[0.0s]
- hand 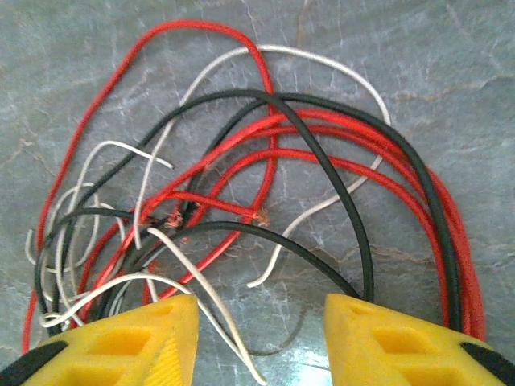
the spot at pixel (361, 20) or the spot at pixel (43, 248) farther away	the spot at pixel (43, 248)
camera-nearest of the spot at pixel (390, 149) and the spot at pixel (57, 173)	the spot at pixel (390, 149)
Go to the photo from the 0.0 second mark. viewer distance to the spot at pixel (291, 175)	4.8 inches
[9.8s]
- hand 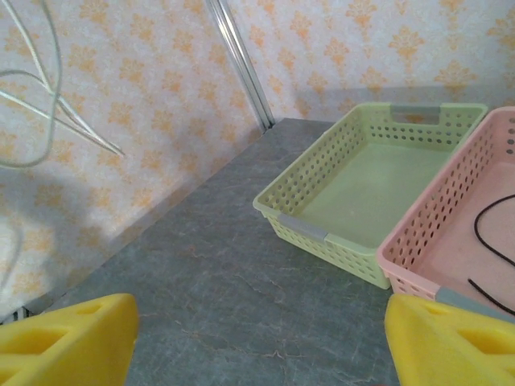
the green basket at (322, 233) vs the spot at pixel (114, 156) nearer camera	the green basket at (322, 233)
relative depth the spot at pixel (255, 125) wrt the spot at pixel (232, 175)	7.1 inches
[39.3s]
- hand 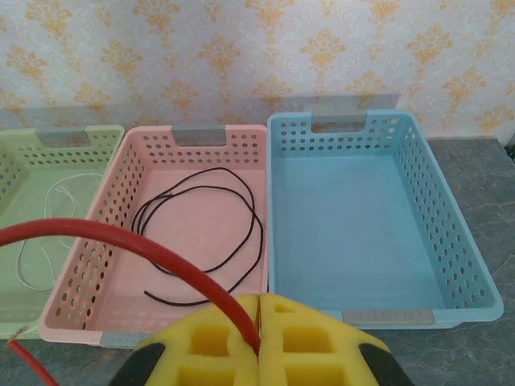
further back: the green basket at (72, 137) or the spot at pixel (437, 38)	the green basket at (72, 137)
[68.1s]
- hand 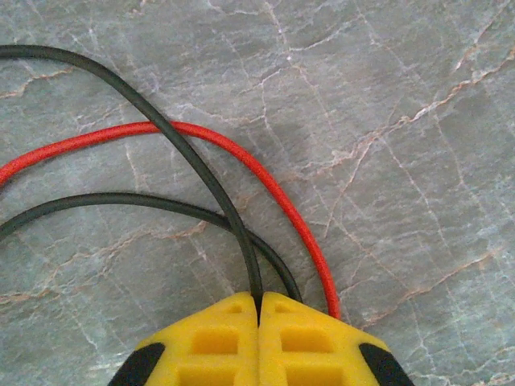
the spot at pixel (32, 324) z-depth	3.7 inches
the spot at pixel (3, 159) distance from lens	3.5 inches
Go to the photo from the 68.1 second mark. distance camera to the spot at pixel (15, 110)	3.5 inches
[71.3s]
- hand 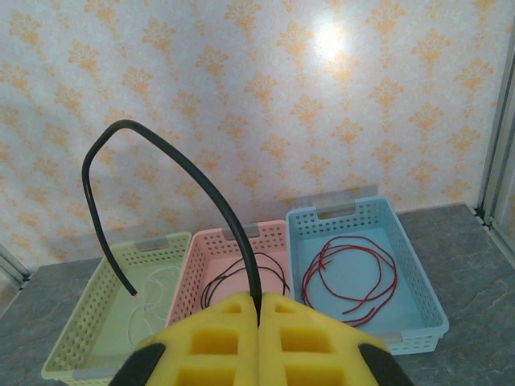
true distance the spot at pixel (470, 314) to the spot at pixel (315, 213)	12.3 inches
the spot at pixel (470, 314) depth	19.5 inches
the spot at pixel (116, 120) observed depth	23.9 inches
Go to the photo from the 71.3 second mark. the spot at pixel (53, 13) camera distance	19.7 inches
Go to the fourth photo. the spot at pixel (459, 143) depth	3.6 inches
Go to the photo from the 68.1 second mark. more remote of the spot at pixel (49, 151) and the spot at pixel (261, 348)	the spot at pixel (49, 151)
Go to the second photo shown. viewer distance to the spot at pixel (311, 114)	30.6 inches
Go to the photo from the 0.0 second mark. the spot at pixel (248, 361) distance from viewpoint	4.6 inches
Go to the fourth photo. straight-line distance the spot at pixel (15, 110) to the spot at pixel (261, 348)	3.6 inches
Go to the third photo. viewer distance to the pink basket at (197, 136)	18.2 inches
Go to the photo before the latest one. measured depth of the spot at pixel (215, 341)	2.8 inches
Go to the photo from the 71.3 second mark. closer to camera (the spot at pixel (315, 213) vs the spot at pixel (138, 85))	the spot at pixel (138, 85)
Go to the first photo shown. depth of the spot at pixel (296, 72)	4.9 inches
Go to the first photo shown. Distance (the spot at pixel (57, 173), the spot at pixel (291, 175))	5.6 inches
